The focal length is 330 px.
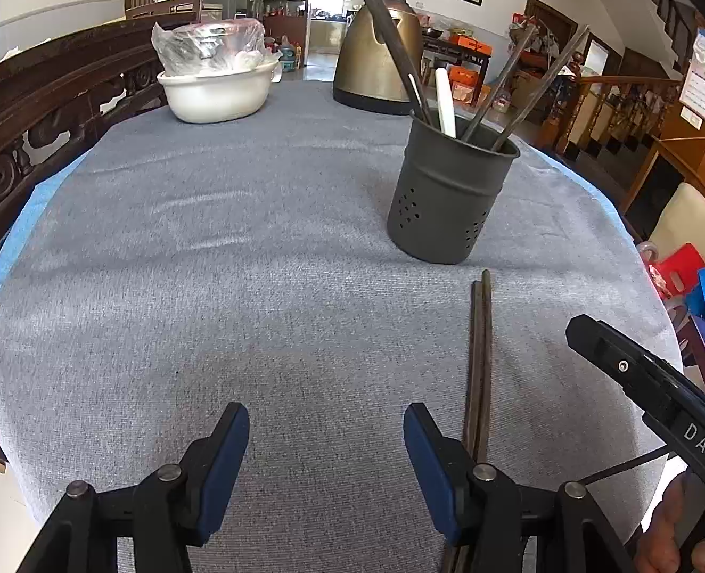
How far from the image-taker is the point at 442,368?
0.594ft

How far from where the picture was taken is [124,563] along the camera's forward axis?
0.259 ft

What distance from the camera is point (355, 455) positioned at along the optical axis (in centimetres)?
14.0

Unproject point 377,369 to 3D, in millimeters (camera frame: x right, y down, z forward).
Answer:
(14, 45, 174)

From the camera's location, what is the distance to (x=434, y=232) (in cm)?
22.0

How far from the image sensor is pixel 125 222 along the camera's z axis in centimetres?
22.4

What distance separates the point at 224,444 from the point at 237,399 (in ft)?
0.235

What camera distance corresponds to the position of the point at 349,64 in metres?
0.447

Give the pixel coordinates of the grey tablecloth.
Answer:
(229, 291)

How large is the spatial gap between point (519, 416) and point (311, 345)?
0.132 meters

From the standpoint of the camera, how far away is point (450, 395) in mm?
170

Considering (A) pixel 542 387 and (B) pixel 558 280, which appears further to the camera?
(B) pixel 558 280

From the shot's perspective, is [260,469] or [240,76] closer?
[260,469]

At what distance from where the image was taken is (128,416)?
129mm

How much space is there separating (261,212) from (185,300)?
0.100 m

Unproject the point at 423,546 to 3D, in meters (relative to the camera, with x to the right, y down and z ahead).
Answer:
(0.036, 0.118, 0.114)

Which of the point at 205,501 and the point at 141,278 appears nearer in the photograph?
the point at 205,501
